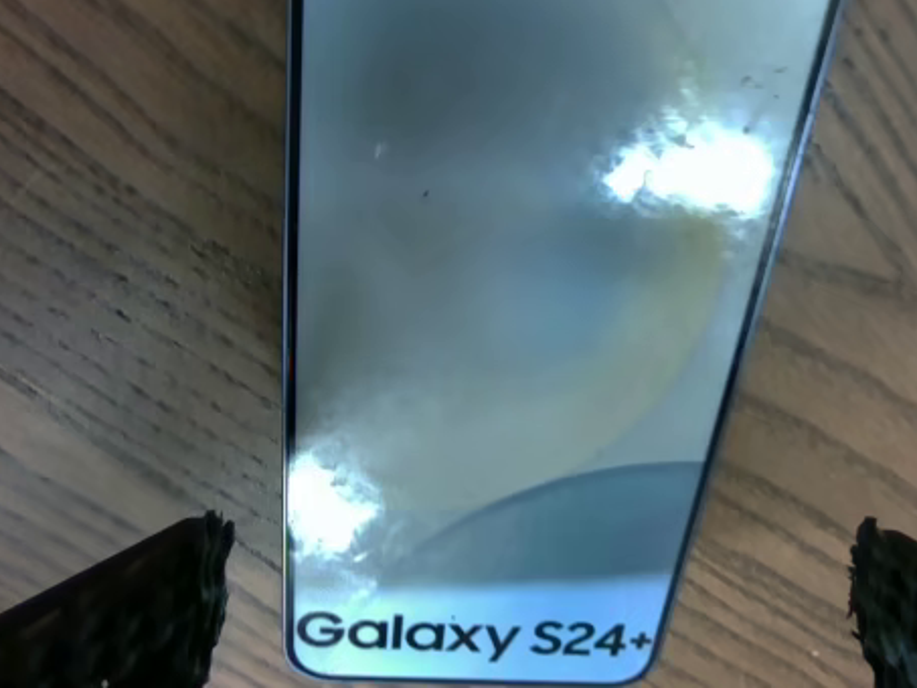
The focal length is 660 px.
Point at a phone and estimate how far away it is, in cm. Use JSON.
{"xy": [551, 108], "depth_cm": 9.3}
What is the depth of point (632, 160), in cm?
9.7
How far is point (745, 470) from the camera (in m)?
0.134
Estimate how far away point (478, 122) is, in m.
0.093
